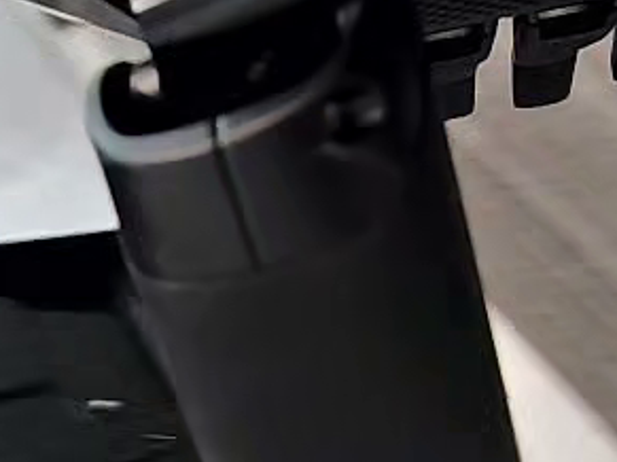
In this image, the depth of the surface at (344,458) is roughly 5.9 cm.
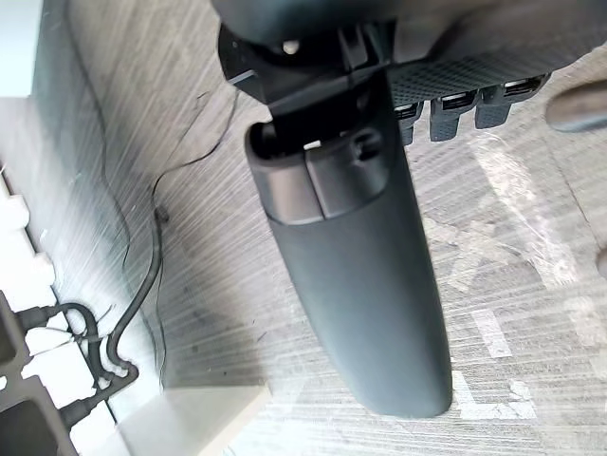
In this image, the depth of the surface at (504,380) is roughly 57.7 cm.
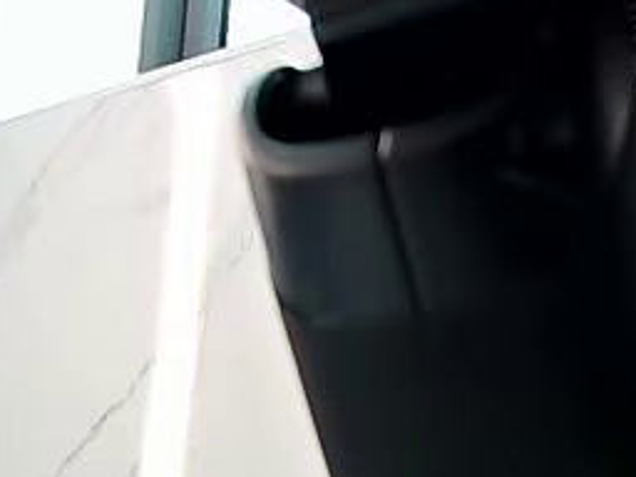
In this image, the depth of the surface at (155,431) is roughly 74.1 cm.
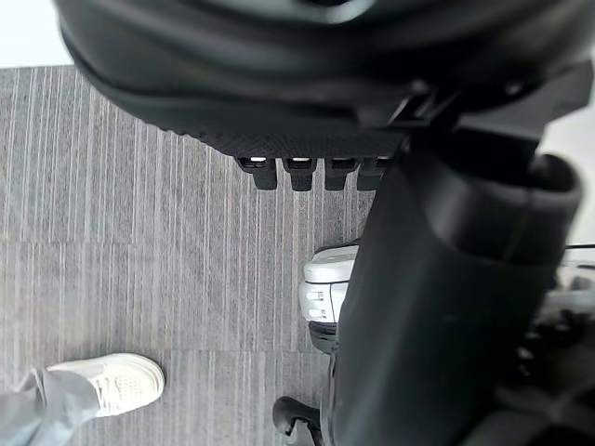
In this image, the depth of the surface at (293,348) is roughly 62.7 cm.
